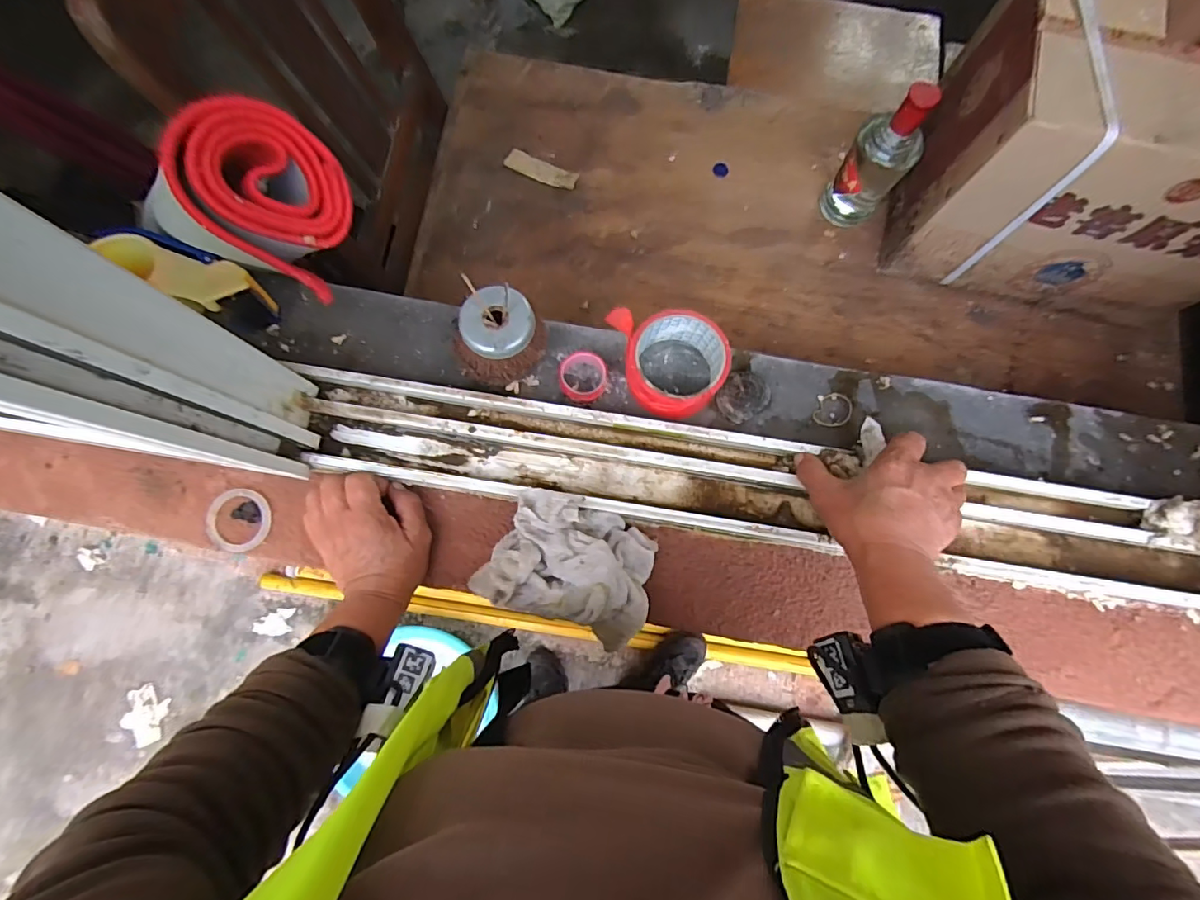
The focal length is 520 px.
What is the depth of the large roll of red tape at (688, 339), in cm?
48.4
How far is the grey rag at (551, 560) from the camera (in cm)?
43.1
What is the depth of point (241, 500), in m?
0.464
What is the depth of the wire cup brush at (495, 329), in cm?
46.4
